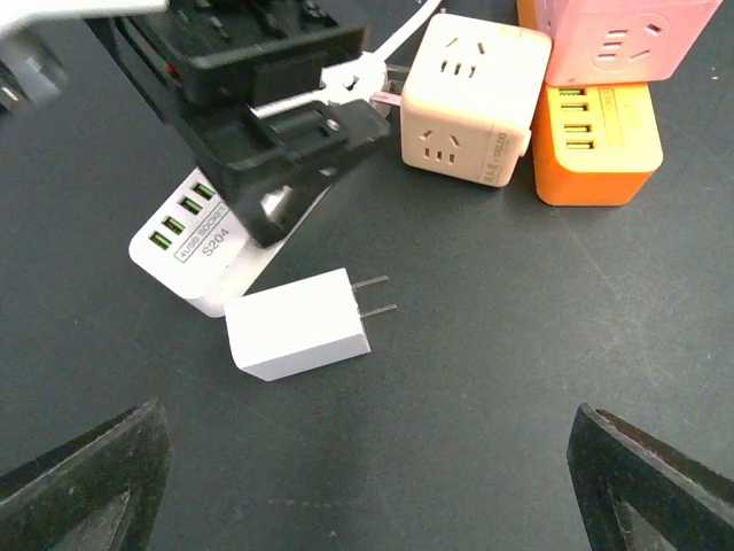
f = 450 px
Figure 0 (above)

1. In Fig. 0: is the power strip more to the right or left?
left
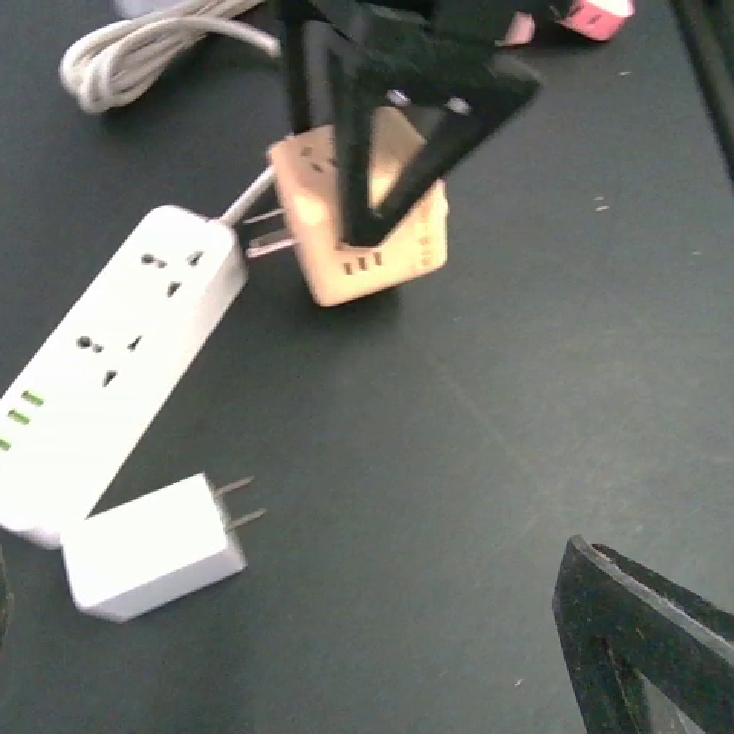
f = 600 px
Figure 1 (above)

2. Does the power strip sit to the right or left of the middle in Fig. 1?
left
